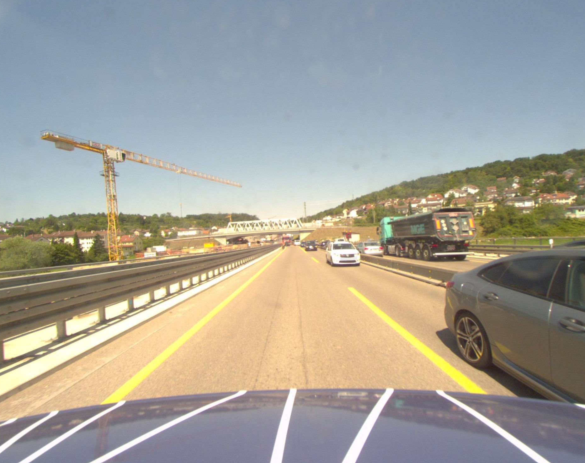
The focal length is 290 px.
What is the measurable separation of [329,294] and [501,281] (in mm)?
6164

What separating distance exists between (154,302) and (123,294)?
6.68ft

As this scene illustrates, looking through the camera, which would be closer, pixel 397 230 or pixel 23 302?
pixel 23 302

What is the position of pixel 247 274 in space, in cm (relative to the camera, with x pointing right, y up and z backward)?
(-248, -238, -1562)

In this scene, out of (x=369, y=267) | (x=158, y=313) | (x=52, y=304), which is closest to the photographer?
(x=52, y=304)

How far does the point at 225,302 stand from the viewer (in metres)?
8.33

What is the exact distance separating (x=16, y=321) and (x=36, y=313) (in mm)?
303

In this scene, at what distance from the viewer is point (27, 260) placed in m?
69.6

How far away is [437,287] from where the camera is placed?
13.5 feet

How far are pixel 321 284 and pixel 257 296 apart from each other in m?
3.20

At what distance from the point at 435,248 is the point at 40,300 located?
1834 centimetres

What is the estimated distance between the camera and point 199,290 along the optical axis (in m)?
10.1

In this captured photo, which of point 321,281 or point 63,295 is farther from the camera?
point 321,281

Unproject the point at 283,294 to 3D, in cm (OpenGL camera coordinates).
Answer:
(-30, -207, -928)

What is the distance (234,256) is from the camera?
17385mm

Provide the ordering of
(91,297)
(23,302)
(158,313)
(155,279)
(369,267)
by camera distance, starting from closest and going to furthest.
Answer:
(23,302) < (91,297) < (158,313) < (155,279) < (369,267)

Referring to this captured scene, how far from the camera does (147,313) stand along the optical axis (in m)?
6.88

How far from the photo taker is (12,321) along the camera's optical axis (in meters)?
3.62

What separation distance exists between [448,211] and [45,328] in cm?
2074

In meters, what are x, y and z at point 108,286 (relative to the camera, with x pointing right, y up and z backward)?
(-3.62, -1.09, -5.59)

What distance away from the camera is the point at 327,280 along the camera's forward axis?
11989mm

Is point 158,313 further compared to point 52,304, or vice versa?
point 158,313

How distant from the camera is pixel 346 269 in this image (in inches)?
648
